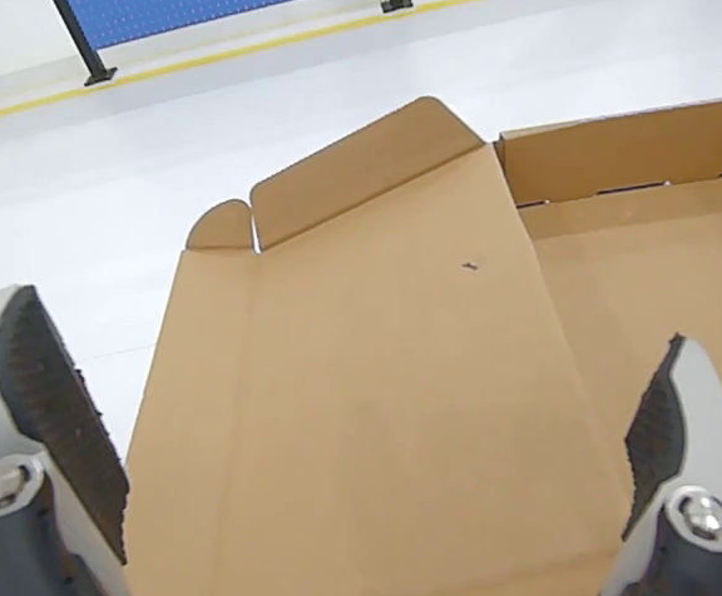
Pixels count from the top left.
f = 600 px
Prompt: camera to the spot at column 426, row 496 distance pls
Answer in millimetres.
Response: 273 millimetres

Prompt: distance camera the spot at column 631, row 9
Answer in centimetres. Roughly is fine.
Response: 225 centimetres

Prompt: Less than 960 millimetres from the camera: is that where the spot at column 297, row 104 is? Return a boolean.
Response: False

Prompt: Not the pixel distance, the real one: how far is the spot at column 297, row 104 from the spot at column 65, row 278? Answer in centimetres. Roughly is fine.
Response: 106 centimetres

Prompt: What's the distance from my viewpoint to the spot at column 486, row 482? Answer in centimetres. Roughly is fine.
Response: 26 centimetres

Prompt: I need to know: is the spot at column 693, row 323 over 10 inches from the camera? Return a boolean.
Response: True

